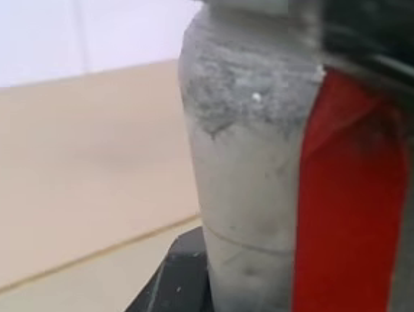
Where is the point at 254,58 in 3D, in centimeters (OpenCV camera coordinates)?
(0.5, -1.0, 5.8)

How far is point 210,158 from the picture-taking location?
0.061 meters

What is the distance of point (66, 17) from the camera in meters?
0.717

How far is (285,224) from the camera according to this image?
57 millimetres

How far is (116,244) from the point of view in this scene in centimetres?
33.1

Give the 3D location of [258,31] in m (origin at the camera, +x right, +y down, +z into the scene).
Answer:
(0.005, -0.013, 0.059)

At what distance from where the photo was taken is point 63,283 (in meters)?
0.296

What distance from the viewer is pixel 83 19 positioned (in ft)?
2.398

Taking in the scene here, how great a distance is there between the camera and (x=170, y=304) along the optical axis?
2.70 inches

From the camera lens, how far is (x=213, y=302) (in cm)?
6.9

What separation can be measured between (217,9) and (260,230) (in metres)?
0.023

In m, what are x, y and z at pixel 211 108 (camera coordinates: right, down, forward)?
(0.001, -0.005, 0.060)

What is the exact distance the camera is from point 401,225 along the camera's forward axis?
0.052 m
